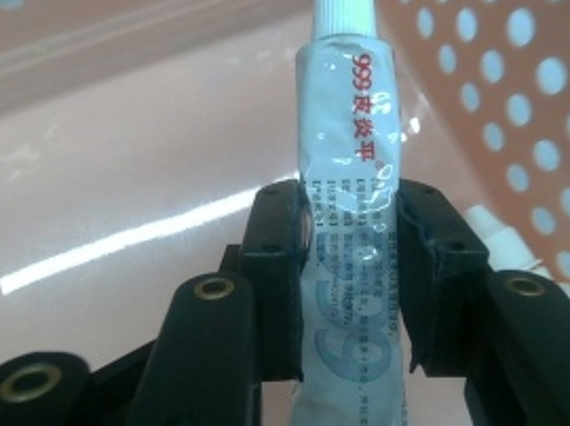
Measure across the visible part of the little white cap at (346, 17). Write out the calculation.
True size ≈ 1.2 cm
Opposite edges: (315, 17), (374, 17)
Size in pixels = 374 - 315 = 59 px
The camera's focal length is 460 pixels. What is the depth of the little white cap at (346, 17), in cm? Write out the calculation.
Distance from the camera = focal length · true size / size in pixels = 460 · 1.2 / 59 = 9.4 cm
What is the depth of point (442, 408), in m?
0.143
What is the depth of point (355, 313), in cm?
9.4
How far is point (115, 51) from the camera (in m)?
0.162
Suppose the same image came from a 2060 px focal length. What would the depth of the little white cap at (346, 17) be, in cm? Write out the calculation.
Distance from the camera = focal length · true size / size in pixels = 2060 · 1.2 / 59 = 41.9 cm
